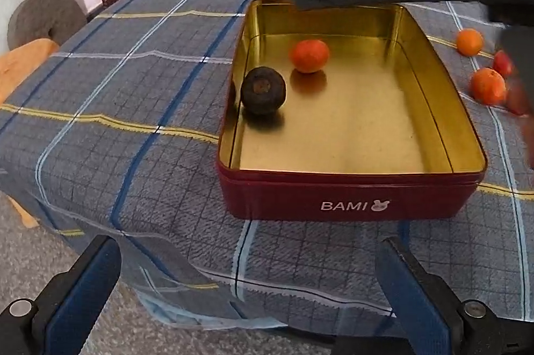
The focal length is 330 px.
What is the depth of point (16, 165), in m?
0.281
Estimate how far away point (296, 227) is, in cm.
21.6
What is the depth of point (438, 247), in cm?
19.3
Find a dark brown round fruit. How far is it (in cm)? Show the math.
Location: (264, 88)
Opposite edges: (262, 66), (262, 115)
Size in pixels = 115 - 66 = 49 px
Physical size ≈ 4.1 cm
Distance from the camera = focal length · physical size / size in pixels = 330 · 4.1 / 49 = 27.6 cm
